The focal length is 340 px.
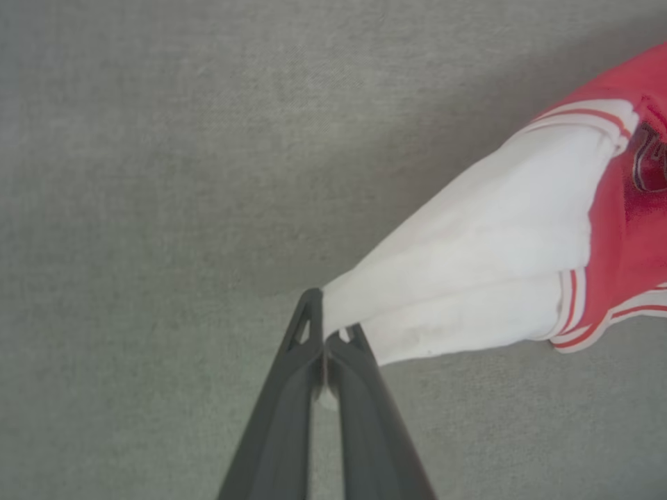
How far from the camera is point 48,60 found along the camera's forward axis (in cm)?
14.8

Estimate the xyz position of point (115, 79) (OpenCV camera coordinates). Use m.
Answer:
(-0.099, -0.078, 0.153)

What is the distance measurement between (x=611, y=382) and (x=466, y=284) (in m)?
0.191

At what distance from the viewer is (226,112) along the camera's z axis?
0.162 meters

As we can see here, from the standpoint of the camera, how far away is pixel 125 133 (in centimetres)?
15.3

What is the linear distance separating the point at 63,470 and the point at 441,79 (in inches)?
10.68

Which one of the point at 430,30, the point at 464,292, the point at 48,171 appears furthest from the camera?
the point at 430,30

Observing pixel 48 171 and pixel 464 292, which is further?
pixel 48 171

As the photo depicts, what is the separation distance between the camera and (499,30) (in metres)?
0.198

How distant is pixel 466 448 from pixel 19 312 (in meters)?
0.239

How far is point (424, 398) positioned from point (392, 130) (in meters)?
0.145

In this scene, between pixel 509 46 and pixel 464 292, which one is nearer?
pixel 464 292

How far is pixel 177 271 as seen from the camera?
15.5cm

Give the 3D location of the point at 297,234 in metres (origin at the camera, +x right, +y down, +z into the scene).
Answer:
(-0.018, -0.007, 0.167)

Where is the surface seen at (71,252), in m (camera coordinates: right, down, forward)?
(-0.116, 0.001, 0.147)

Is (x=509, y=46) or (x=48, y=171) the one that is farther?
(x=509, y=46)

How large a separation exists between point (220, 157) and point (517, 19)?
0.191 m

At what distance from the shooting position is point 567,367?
204 mm

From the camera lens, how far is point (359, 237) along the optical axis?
17.3 cm

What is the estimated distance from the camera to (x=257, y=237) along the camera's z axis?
0.163 m

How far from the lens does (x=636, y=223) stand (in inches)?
6.68

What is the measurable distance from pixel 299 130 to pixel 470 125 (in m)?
0.094

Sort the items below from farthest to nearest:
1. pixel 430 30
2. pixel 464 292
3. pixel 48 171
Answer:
1. pixel 430 30
2. pixel 48 171
3. pixel 464 292
